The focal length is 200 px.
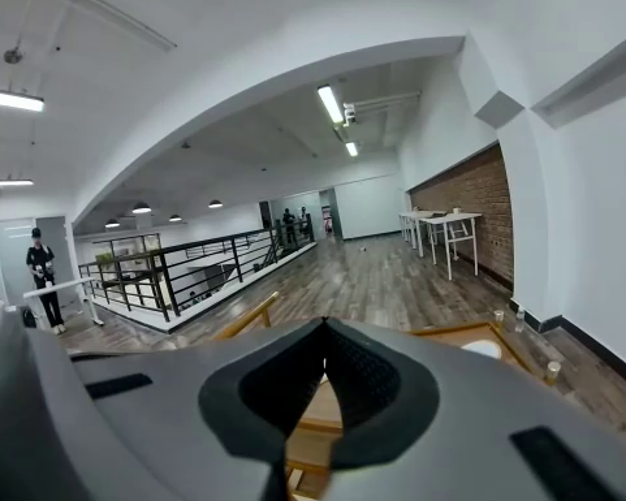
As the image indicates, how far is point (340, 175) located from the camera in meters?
4.999

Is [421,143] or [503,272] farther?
[421,143]

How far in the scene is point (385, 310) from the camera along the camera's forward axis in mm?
1909

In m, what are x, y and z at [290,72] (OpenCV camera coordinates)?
(-0.185, -1.289, 1.100)

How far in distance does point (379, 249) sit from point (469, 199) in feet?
8.578

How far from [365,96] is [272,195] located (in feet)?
10.552

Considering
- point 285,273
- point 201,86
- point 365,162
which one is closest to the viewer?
point 201,86

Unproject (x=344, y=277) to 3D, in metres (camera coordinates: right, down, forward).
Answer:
(0.497, 0.445, 3.151)

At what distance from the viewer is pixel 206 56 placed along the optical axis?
4.144 feet

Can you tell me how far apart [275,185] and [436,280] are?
13.895 feet

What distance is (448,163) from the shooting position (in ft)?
7.067

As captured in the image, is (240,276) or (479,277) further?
(240,276)

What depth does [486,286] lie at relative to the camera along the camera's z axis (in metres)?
1.674

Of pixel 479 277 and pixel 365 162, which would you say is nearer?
pixel 479 277

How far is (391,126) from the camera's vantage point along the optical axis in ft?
12.765

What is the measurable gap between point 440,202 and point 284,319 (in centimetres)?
325.6

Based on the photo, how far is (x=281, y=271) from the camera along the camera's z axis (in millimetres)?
4397

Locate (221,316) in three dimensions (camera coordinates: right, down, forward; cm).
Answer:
(-118.0, 87.7, 244.9)

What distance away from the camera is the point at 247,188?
190.51 inches

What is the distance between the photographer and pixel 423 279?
2.370m

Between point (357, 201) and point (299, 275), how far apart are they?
2705 mm

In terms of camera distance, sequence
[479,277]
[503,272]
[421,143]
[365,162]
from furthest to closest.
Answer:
[365,162], [421,143], [479,277], [503,272]

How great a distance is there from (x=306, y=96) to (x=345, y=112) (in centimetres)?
73.2
